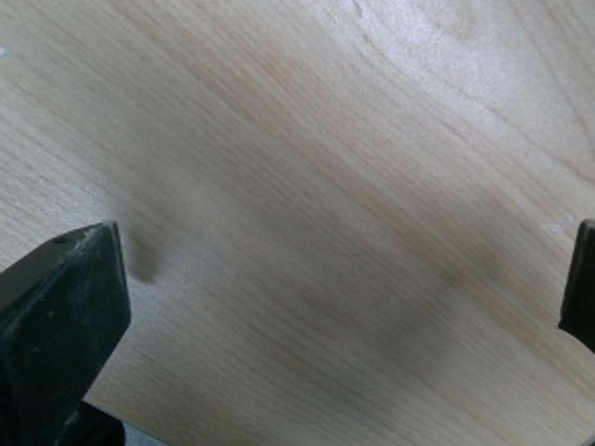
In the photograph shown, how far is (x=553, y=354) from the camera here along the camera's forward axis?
0.119m

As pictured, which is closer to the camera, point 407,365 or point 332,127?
point 332,127

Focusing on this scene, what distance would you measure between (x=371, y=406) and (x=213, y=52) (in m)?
0.098

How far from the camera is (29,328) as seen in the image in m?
0.061

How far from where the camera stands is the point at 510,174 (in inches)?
3.99

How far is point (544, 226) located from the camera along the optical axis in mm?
106

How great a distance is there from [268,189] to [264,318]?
33 millimetres

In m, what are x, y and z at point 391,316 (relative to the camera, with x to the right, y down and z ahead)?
(0.024, 0.024, 0.112)

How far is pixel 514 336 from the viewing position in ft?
0.383

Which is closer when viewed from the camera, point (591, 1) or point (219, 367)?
point (591, 1)

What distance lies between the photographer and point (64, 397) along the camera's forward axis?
0.070 meters

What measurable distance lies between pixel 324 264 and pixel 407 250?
0.021m

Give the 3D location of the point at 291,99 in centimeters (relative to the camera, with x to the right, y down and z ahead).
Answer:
(-0.1, -2.6, 9.4)

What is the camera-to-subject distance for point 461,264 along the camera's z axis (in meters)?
0.109

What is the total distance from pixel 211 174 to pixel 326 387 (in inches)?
2.52

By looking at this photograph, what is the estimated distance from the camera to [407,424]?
0.125 meters

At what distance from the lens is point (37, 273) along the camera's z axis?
0.067 m

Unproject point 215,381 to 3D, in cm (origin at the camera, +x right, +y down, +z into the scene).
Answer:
(-2.1, 4.1, 11.6)

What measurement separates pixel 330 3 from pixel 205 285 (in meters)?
0.068

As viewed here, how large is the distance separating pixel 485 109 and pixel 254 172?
0.174 feet

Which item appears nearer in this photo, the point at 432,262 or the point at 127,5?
the point at 127,5
